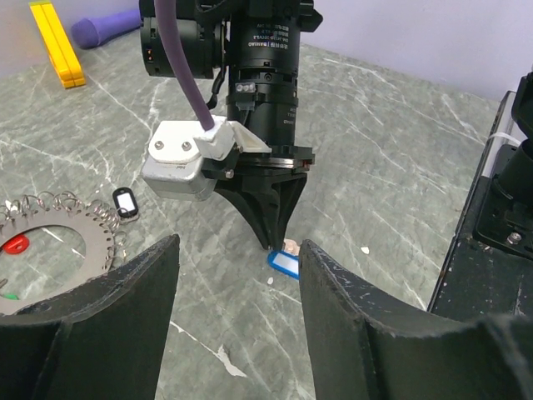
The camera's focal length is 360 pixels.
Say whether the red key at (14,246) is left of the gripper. yep
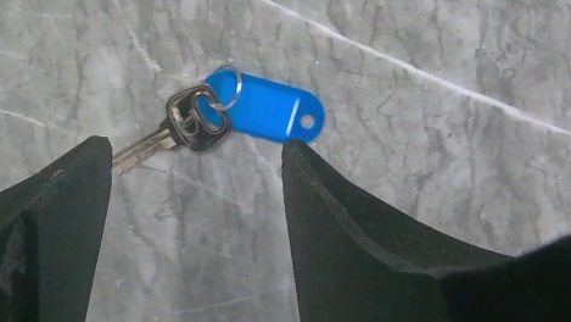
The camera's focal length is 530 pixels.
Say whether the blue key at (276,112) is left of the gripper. nope
